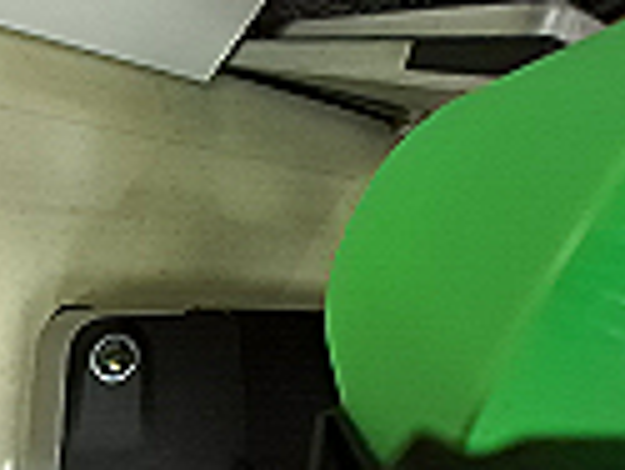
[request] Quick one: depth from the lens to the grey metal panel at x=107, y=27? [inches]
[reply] 28.7 in
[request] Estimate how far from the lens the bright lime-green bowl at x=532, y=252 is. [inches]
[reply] 3.3 in
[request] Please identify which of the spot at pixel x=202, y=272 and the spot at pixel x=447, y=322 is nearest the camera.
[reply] the spot at pixel x=447, y=322
